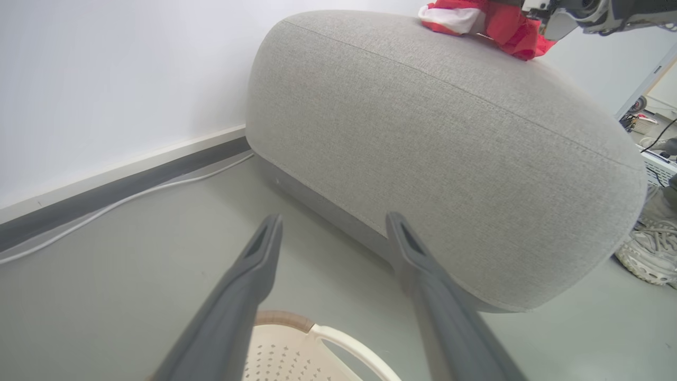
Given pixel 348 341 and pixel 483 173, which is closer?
pixel 348 341

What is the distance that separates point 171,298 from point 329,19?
454 millimetres

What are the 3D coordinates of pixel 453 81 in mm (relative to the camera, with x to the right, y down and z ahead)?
(126, -135, 288)

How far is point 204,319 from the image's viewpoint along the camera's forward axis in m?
0.062

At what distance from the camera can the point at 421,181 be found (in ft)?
1.044

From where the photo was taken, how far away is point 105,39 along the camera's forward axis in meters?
0.326

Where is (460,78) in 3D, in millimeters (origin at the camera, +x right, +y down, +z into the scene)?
(135, -139, 288)

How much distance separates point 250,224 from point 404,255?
17.77 inches

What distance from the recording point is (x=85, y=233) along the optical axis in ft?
1.280

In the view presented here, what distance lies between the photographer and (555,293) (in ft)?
1.008

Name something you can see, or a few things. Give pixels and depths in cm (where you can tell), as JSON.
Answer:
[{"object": "white cable", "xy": [133, 196]}, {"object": "grey seat", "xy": [449, 133], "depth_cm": 28.5}]

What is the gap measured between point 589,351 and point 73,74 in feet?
3.134

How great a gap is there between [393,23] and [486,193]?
278 mm

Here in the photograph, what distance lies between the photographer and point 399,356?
37.6cm

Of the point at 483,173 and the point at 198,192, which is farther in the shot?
the point at 198,192

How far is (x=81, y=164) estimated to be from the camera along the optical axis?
15.20 inches

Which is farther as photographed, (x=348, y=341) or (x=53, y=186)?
(x=53, y=186)

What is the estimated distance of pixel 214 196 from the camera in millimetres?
523
